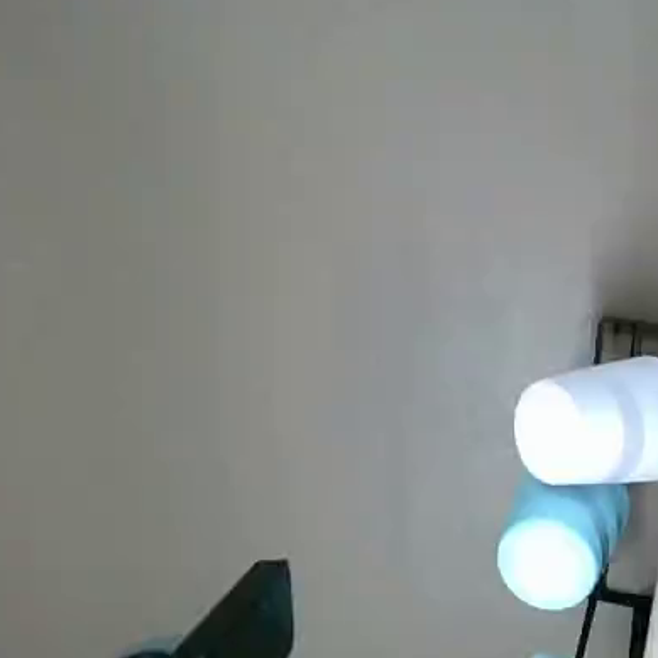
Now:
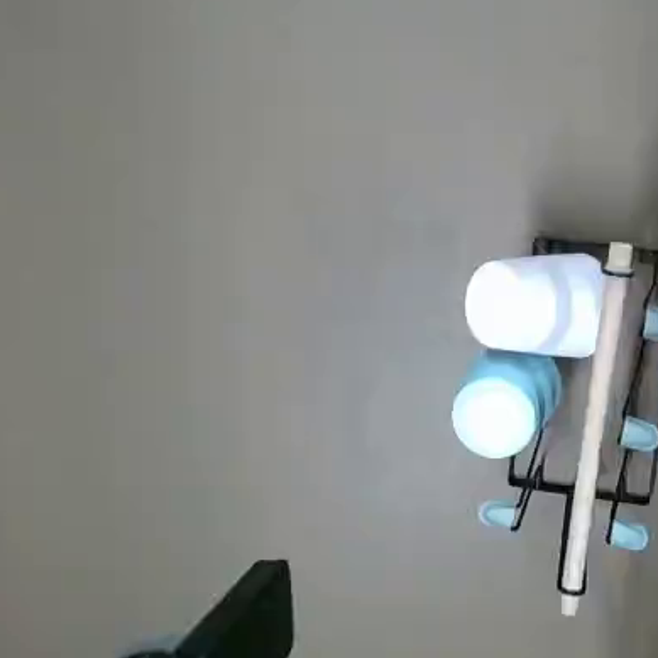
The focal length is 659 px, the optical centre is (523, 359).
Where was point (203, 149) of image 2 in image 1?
[234, 223]
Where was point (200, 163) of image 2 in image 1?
[231, 238]
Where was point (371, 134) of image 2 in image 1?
[412, 205]
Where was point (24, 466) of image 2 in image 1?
[64, 546]
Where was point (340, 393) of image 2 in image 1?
[382, 486]
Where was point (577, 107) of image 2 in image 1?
[649, 172]
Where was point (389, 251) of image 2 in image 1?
[434, 334]
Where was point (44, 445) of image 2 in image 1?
[82, 527]
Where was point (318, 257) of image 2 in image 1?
[357, 340]
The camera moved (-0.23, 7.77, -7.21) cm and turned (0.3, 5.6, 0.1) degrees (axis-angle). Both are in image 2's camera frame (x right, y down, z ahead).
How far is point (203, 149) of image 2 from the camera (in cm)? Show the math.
Match in image 1: (234, 223)
Lens distortion: small
Corrected for the turn = (234, 223) rotated by (-0.3, -5.6, -0.1) degrees = (154, 220)
Parallax in y = 220 - 149 = 71 px
Pixels from centre = 220 - 359 = -139 px
Depth = (focal length * move down - pixels from centre * move ahead) / parallax = (659 * 7.77 - (-139) * (-7.21)) / 71 = (5120.43 - 1002.19) / 71 = 4118.24 / 71 = 58.0 cm
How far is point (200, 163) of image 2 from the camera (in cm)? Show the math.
Match in image 1: (231, 238)
Lens distortion: small
Corrected for the turn = (231, 238) rotated by (-0.3, -5.6, -0.1) degrees = (150, 236)
Parallax in y = 236 - 163 = 73 px
Pixels from centre = 236 - 359 = -123 px
Depth = (focal length * move down - pixels from centre * move ahead) / parallax = (659 * 7.77 - (-123) * (-7.21)) / 73 = (5120.43 - 886.83) / 73 = 4233.6 / 73 = 58.0 cm
